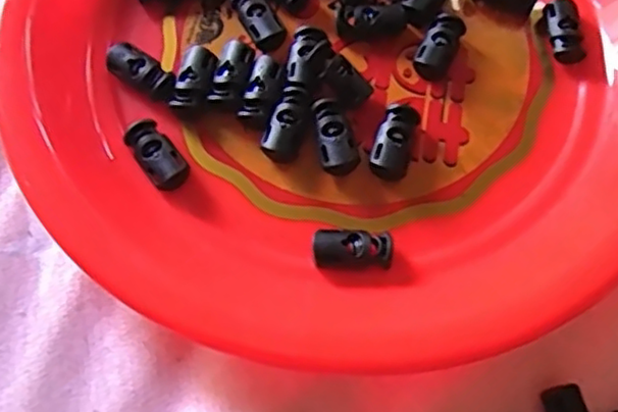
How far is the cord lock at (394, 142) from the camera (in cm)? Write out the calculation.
Edges: (406, 103), (383, 179)
Physical size ≈ 3.0 cm
Apparent size = √((406 − 383)² + (179 − 103)²) = 79 px
Focal length ≈ 670 px
Distance from the camera = focal length × physical size ÷ apparent size = 670 × 3.0 ÷ 79 = 25.4 cm
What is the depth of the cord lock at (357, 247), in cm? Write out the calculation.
Edges: (312, 248), (393, 251)
Physical size ≈ 2.8 cm
Apparent size = √((393 − 312)² + (251 − 248)²) = 81 px
Distance from the camera = focal length × physical size ÷ apparent size = 670 × 2.8 ÷ 81 = 23.2 cm
